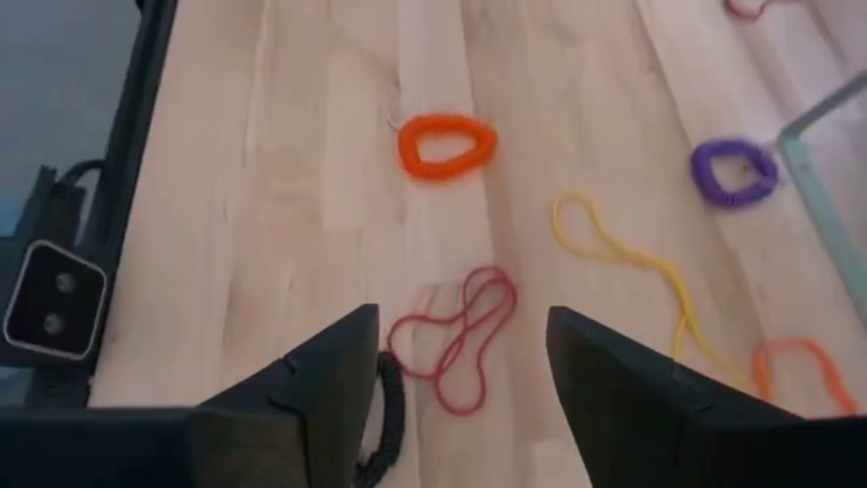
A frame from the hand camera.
Q: Determine the left-right offset of the purple coil at <734, 172> from the fingertips. I need it in cm.
A: 18.1 to the right
Q: How far ahead of your fingertips is the purple coil at <734, 172>, counting only the way the gripper faces, in cm?
A: 17.7
Q: what's the forward distance to the orange coil at <446, 145> from the fingertips along the approach axis
I need it in cm.
A: 17.5
Q: Across and up/down, how far is the orange coil at <446, 145> from where the TCP is pointing, in cm?
A: 0.1 to the left, 1.9 up
